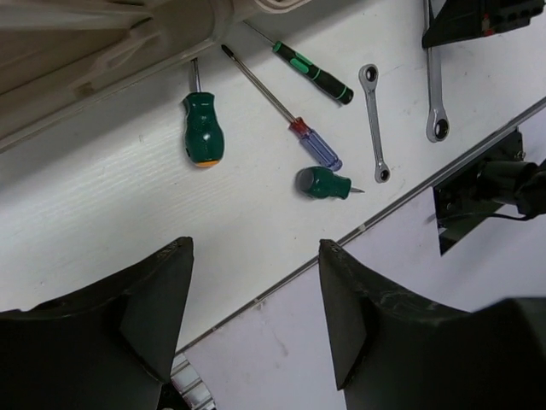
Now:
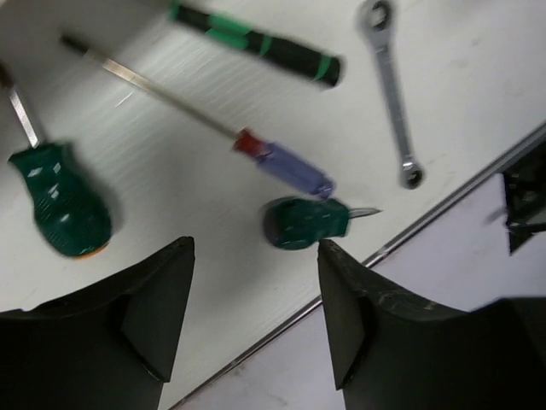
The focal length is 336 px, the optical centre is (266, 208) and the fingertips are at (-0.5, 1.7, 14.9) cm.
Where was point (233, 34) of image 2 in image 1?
[303, 63]
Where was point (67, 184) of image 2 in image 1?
[211, 116]
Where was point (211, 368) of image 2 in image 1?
[241, 297]
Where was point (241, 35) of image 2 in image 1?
[307, 65]
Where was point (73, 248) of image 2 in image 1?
[205, 155]
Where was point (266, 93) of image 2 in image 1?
[311, 101]
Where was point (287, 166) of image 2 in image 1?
[317, 144]
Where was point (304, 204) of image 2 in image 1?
[325, 169]
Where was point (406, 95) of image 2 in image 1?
[381, 121]
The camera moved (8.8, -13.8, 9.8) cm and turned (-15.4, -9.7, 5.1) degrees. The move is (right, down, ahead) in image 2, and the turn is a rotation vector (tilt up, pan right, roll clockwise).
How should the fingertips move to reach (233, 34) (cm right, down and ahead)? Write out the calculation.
Same point in image 1: (303, 63)
Lens distortion: small
With the camera's turn undone = (303, 63) rotated by (15.4, 9.7, -5.1) degrees = (354, -76)
Shift in x = 354 − 233 = 121 px
Pixels from centre = 354 − 266 = 88 px
Depth = (focal length × move right − pixels from centre × move ahead) ÷ shift = (336 × 8.8 − 88 × 9.8) ÷ 121 = (2956.8 − 862.4) ÷ 121 = 2094.4 ÷ 121 = 17.3 cm
Right of the camera = (x − centre x) × depth ÷ focal length = (233 − 266) × 17.3 ÷ 336 = -1.7 cm
Down from the camera = (y − centre y) × depth ÷ focal length = (34 − 208) × 17.3 ÷ 336 = -9.0 cm
Offset = (right, down, depth) − fingertips = (-1.7, -9.0, 17.3) − (-0.5, 1.7, 14.9) = (-1.2, -10.7, 2.4) cm
If I closed now, would that point be between the fingertips? no
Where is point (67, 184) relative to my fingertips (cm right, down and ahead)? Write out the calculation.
Same point in image 1: (211, 116)
Lens distortion: small
With the camera's turn undone = (211, 116) rotated by (15.4, 9.7, -5.1) degrees = (253, 14)
Shift in x = 253 − 67 = 186 px
Pixels from centre = 253 − 266 = -13 px
Depth = (focal length × move right − pixels from centre × move ahead) ÷ shift = (336 × 8.8 − (-13) × 9.8) ÷ 186 = (2956.8 − (-127.4)) ÷ 186 = 3084.2 ÷ 186 = 16.6 cm
Right of the camera = (x − centre x) × depth ÷ focal length = (67 − 266) × 16.6 ÷ 336 = -9.8 cm
Down from the camera = (y − centre y) × depth ÷ focal length = (184 − 208) × 16.6 ÷ 336 = -1.2 cm
Offset = (right, down, depth) − fingertips = (-9.8, -1.2, 16.6) − (-0.5, 1.7, 14.9) = (-9.3, -2.9, 1.7) cm
If I closed now, would that point be between the fingertips? no
